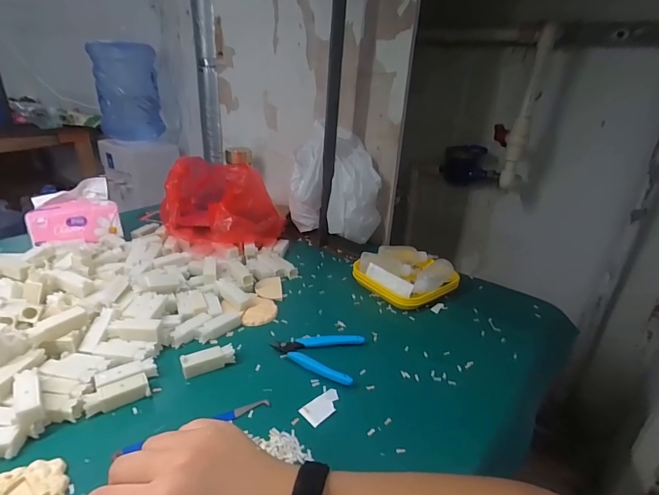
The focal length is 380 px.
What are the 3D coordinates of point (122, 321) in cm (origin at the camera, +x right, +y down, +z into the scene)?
(-26.2, 9.4, 47.8)

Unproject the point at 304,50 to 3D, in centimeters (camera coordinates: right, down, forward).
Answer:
(-5.4, -42.5, 81.3)

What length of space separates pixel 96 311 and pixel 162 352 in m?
0.10

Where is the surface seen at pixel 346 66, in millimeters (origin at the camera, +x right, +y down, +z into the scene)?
(35, -366, 761)

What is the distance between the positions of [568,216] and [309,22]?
74.8cm

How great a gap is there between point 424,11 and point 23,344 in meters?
1.15

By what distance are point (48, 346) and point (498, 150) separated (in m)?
0.98

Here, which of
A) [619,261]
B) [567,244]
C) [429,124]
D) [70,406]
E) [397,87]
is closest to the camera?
[70,406]

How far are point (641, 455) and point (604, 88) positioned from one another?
750 millimetres

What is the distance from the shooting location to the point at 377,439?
38.0cm

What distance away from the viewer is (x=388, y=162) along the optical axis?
0.77 m

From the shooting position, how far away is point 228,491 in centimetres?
24.2

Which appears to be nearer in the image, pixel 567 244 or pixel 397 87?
pixel 397 87

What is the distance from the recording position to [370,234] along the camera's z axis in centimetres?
78.9

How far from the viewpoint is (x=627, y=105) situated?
81.2cm

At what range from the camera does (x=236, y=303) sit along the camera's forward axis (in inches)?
22.25

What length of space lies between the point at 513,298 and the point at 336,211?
0.35m

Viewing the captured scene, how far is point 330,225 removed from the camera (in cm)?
77.0

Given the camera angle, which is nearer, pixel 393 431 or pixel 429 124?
pixel 393 431

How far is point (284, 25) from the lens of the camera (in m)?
0.82

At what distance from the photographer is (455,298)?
61.6 cm

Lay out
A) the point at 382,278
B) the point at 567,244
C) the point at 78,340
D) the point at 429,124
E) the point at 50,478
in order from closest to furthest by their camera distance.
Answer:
the point at 50,478 < the point at 78,340 < the point at 382,278 < the point at 567,244 < the point at 429,124

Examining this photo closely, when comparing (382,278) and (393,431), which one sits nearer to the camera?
(393,431)
